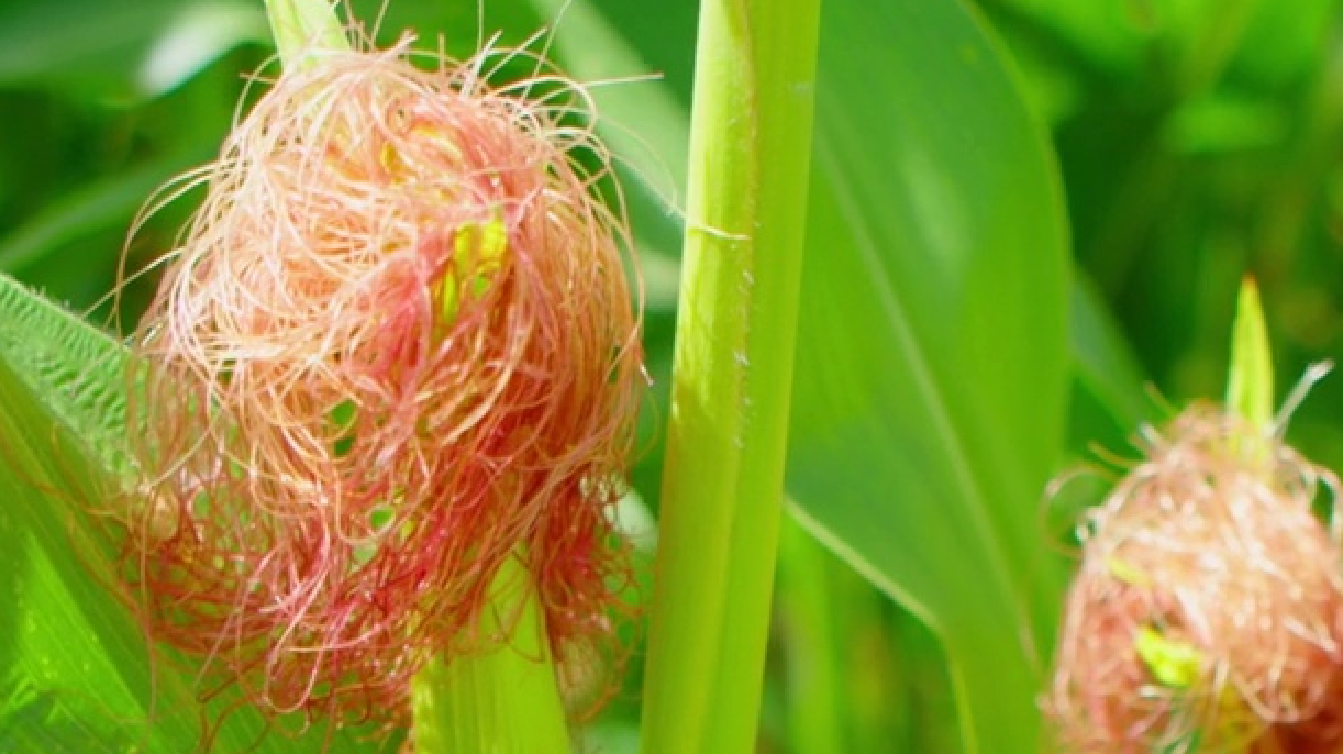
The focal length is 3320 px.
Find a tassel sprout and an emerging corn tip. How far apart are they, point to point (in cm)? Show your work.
Tassel sprout: at (1201, 717), depth ≈ 54.0 cm
Emerging corn tip: at (387, 383), depth ≈ 45.5 cm
Difference in the image plane ≈ 12.8 cm
Depth difference = 54.0 - 45.5 = 8.5 cm
Straight-line distance = sqrt(difference in the image plane^2 + depth difference^2) = sqrt(12.8^2 + 8.5^2) = 15.4 cm
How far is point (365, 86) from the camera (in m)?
0.456
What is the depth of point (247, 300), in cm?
46.6
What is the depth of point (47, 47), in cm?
68.4
